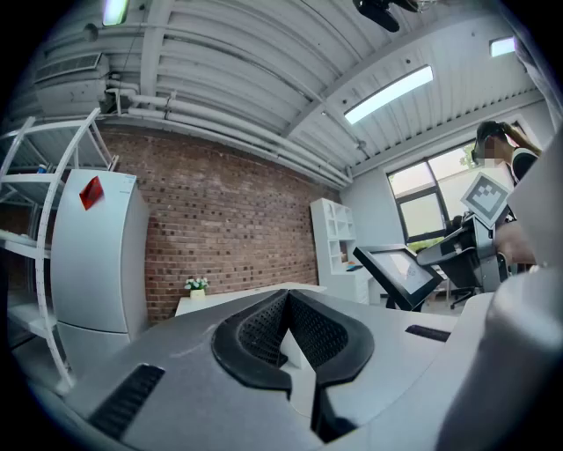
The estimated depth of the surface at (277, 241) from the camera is 1.708m.
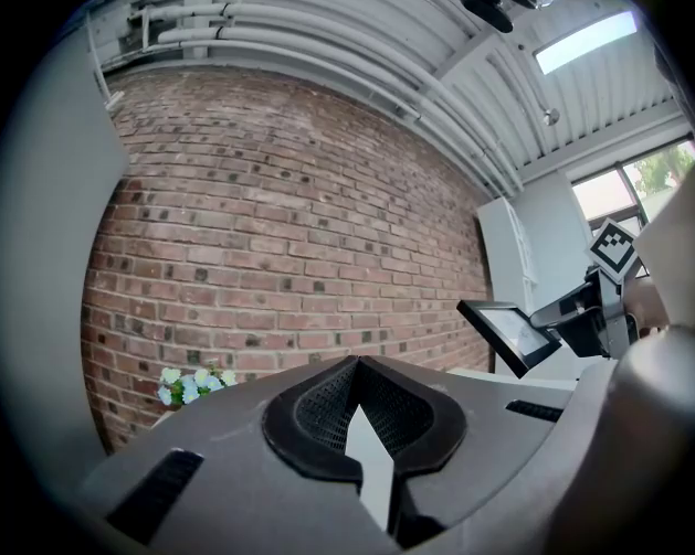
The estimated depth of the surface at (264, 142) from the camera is 0.537m.
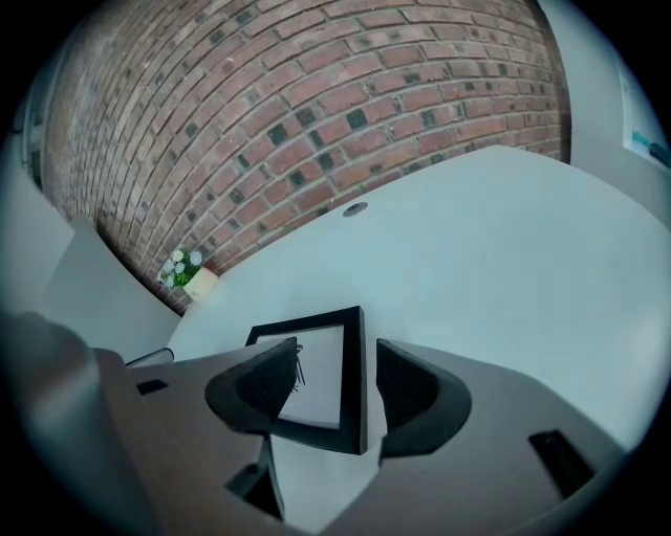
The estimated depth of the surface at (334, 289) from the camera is 0.208m.
